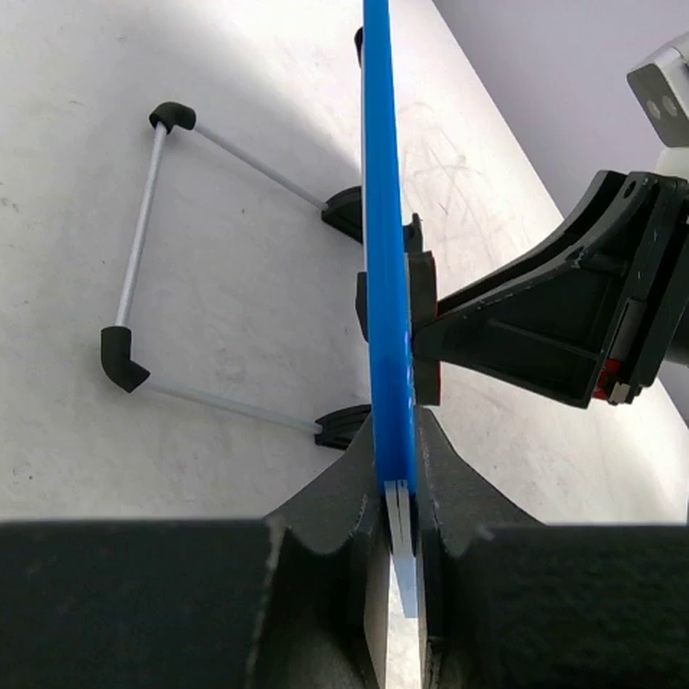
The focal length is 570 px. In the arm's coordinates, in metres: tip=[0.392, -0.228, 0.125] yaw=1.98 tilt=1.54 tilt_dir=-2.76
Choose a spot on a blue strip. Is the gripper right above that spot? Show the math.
Blue strip: at (387, 288)
Where the gripper would land: (198, 530)
Offset right in the image: about -0.040 m (measured in the arm's xy plane; from this camera angle, the point appears right of the landing spot)
Offset up in the image: about -0.004 m
Image right, in the arm's axes = (cos(yaw), sin(yaw)) = (cos(1.98), sin(1.98)) = (-0.398, 0.917)
Image up, in the arm's axes = (-sin(yaw), cos(yaw)) = (-0.917, -0.398)
Move = offset right * image right + offset up * image up = -0.040 * (-0.398, 0.917) + (-0.004) * (-0.917, -0.398) = (0.020, -0.035) m
Goal = tip + move = (0.392, -0.228) + (0.020, -0.035) = (0.412, -0.263) m
Distance to move = sqrt(0.020^2 + (-0.035)^2) = 0.040 m
Lined up (within 0.02 m)? 0.040 >= 0.02, so no
